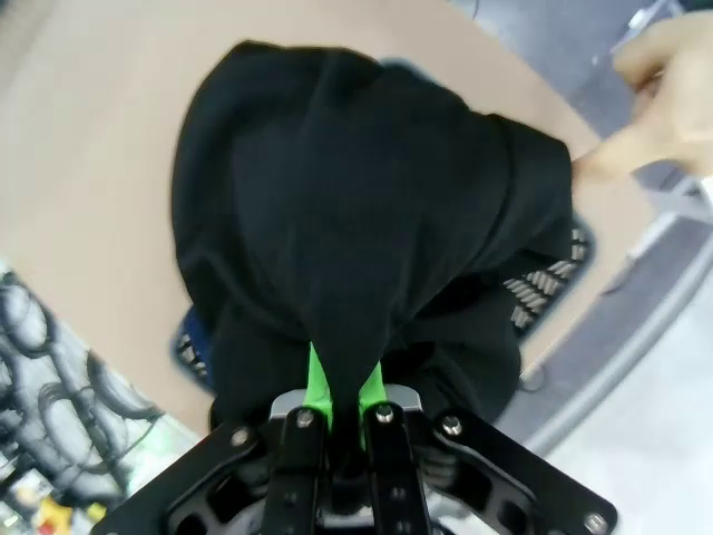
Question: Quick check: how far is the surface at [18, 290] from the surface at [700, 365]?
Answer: 76.2 in

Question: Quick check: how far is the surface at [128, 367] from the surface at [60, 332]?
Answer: 11.9 in

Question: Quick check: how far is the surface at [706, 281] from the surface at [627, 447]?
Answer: 29.9 in

